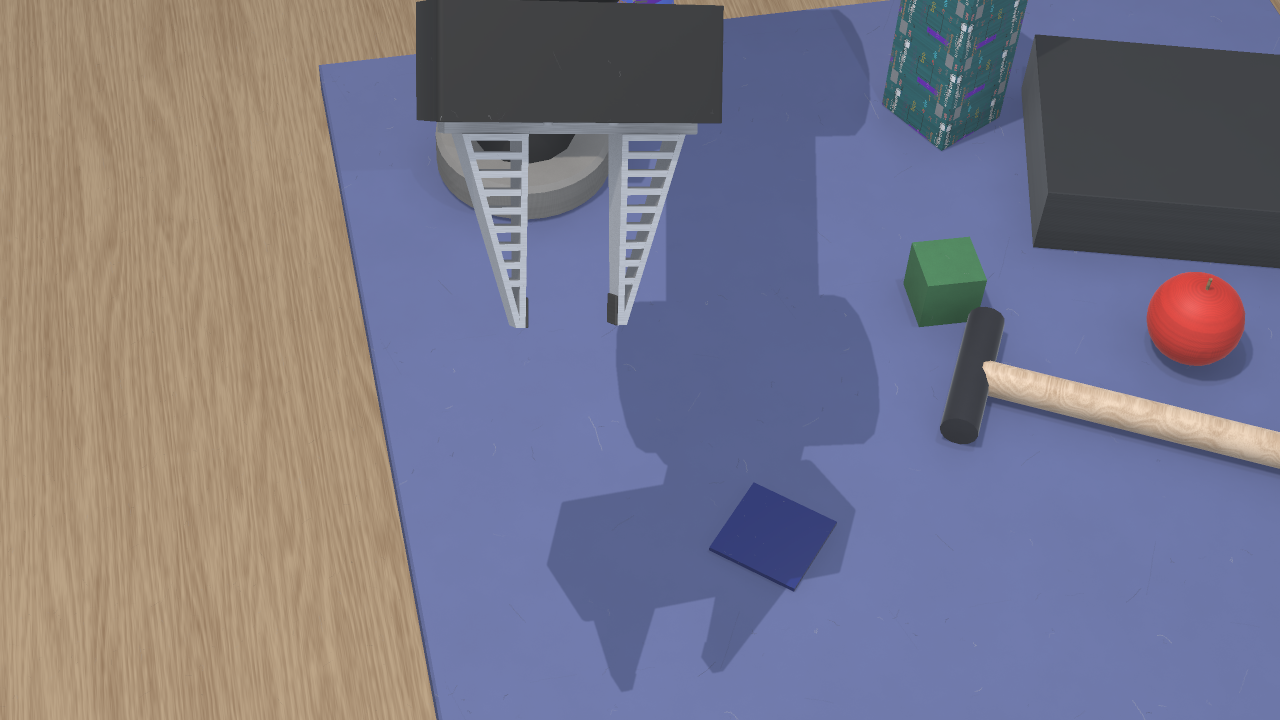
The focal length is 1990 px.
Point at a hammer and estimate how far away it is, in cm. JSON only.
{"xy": [1082, 402], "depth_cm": 139.1}
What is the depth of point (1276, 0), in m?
2.868
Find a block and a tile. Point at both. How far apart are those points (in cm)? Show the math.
Block: at (944, 281), depth ≈ 143.1 cm
Tile: at (773, 536), depth ≈ 132.7 cm
Gap across the image ≈ 21.7 cm
Depth gap = 143.1 − 132.7 = 10.4 cm
Straight-line distance = √(gap across the image² + depth gap²) = √(21.7² + 10.4²) = 24.1 cm
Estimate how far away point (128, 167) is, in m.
2.542
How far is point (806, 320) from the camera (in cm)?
146.0
